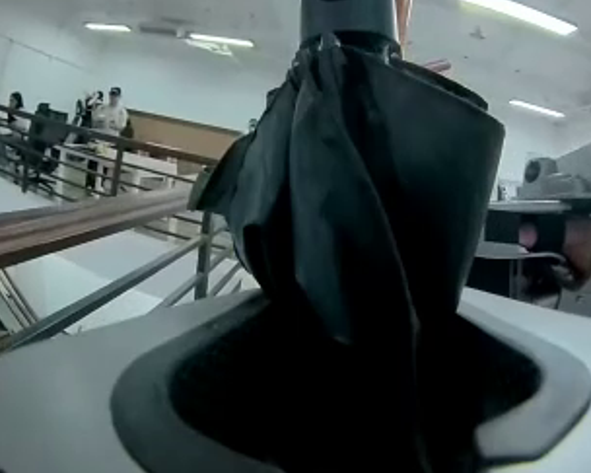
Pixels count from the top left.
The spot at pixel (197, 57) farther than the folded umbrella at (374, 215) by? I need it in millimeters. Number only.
5971

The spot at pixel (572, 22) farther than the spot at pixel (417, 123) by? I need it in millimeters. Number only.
2001

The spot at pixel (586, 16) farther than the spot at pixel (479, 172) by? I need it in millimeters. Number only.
1786

